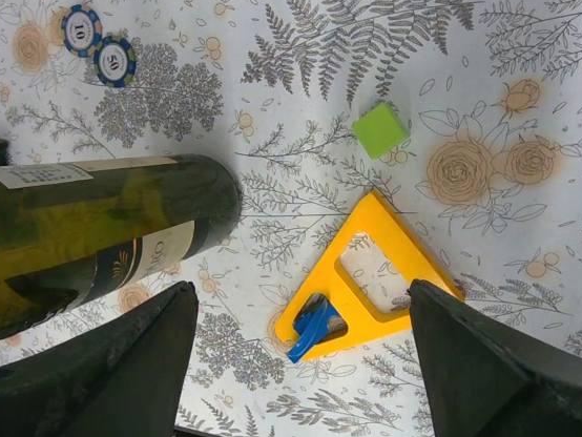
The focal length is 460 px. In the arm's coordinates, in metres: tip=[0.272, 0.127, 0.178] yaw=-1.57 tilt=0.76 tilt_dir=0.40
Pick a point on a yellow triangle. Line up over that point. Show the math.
Yellow triangle: pixel (373, 219)
Going straight down, the gripper lands at: (389, 219)
Gap right in the picture ~ -0.010 m
Gap up in the picture ~ 0.000 m
Picture right, in the arm's axes = (cos(yaw), sin(yaw)) = (cos(-1.57), sin(-1.57)) = (0.001, -1.000)
Picture up, in the arm's axes = (-sin(yaw), cos(yaw)) = (1.000, 0.001)
Move = gap right * picture right + gap up * picture up = -0.010 * (0.001, -1.000) + 0.000 * (1.000, 0.001) = (0.000, 0.010) m
New position = tip + move = (0.272, 0.127) + (0.000, 0.010) = (0.272, 0.137) m
Length of the move = sqrt(0.000**2 + 0.010**2) = 0.010 m
Lined up already (within 0.02 m)? 0.010 < 0.02, so yes
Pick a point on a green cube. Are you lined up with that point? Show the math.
Green cube: pixel (379, 129)
Going straight down, the gripper lands at: (389, 219)
Gap right in the picture ~ -0.006 m
Gap up in the picture ~ 0.056 m
Picture right, in the arm's axes = (cos(yaw), sin(yaw)) = (cos(-1.57), sin(-1.57)) = (0.001, -1.000)
Picture up, in the arm's axes = (-sin(yaw), cos(yaw)) = (1.000, 0.001)
Move = gap right * picture right + gap up * picture up = -0.006 * (0.001, -1.000) + 0.056 * (1.000, 0.001) = (0.056, 0.006) m
New position = tip + move = (0.272, 0.127) + (0.056, 0.006) = (0.328, 0.133) m
Length of the move = sqrt(0.056**2 + 0.006**2) = 0.056 m
Lined up (within 0.02 m)? 0.056 >= 0.02, so no
